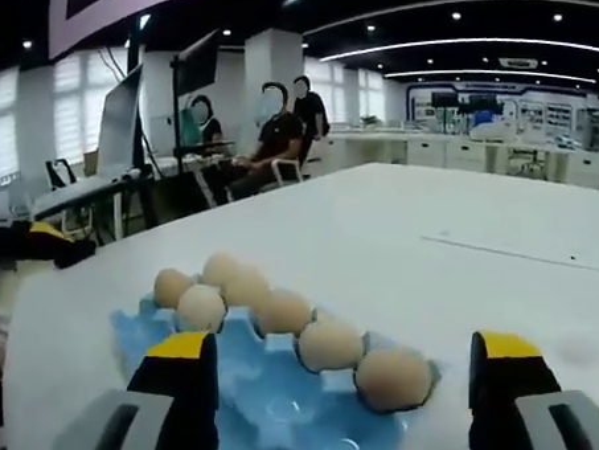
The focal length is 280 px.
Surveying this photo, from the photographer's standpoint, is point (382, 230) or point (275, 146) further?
point (275, 146)

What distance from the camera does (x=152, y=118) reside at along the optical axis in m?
3.898

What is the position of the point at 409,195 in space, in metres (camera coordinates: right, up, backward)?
(0.251, 0.067, -0.603)

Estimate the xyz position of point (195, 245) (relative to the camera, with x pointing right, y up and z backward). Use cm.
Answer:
(-17.5, -3.6, -44.4)

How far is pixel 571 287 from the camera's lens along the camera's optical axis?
19.2 centimetres

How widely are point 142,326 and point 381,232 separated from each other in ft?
1.153

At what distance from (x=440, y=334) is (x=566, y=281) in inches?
7.36

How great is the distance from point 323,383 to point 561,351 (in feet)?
0.641

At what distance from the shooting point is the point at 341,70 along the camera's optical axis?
5.349m

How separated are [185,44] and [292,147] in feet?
12.184

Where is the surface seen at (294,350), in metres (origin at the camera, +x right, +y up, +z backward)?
(-0.005, -0.078, -0.163)

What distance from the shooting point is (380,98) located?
538.5 centimetres

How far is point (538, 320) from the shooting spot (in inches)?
6.84

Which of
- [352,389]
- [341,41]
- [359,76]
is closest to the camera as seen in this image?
[352,389]

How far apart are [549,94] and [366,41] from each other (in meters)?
3.957

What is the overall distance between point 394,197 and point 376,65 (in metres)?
5.809

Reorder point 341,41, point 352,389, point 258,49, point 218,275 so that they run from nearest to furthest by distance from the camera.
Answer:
point 352,389
point 218,275
point 258,49
point 341,41

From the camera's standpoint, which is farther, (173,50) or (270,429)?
(173,50)

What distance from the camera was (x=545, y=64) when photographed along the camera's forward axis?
3156mm

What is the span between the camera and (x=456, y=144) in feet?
7.071

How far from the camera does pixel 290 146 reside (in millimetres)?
2167

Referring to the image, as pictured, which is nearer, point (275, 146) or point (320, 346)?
point (320, 346)

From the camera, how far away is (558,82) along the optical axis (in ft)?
10.391
